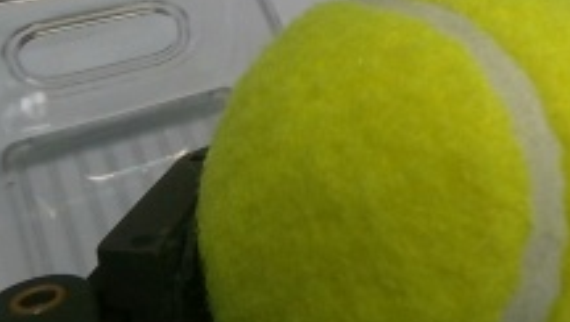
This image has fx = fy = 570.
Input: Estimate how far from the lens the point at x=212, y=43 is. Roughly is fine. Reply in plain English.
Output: 0.27 meters or so.
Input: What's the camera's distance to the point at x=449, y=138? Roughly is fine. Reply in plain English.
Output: 0.04 meters.
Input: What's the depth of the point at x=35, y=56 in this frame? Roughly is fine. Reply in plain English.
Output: Roughly 0.25 meters from the viewpoint.
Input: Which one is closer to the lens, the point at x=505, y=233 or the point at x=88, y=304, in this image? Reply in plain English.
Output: The point at x=505, y=233 is closest.
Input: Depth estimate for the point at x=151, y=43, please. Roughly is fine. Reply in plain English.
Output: About 0.27 meters.
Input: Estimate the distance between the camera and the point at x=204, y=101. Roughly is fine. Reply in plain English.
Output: Estimated at 0.26 meters.
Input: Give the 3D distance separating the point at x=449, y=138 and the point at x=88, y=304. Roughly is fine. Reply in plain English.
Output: 0.05 meters or so.
